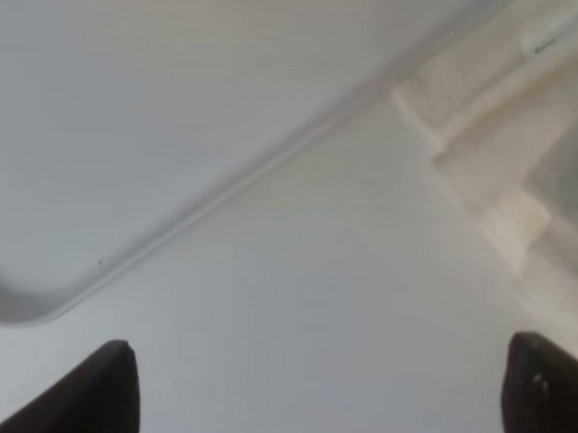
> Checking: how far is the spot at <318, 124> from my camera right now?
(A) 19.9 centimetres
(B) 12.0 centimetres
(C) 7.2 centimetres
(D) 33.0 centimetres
(A) 19.9 centimetres
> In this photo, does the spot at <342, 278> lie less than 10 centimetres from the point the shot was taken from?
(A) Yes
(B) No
(B) No
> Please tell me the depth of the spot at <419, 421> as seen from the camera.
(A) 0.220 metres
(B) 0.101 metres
(A) 0.220 metres
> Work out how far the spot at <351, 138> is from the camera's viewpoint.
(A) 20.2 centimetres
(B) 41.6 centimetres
(A) 20.2 centimetres
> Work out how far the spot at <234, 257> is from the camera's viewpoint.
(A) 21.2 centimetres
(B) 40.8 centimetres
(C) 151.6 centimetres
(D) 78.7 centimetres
(A) 21.2 centimetres
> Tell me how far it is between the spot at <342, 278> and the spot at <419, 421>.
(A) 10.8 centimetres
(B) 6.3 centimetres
(B) 6.3 centimetres
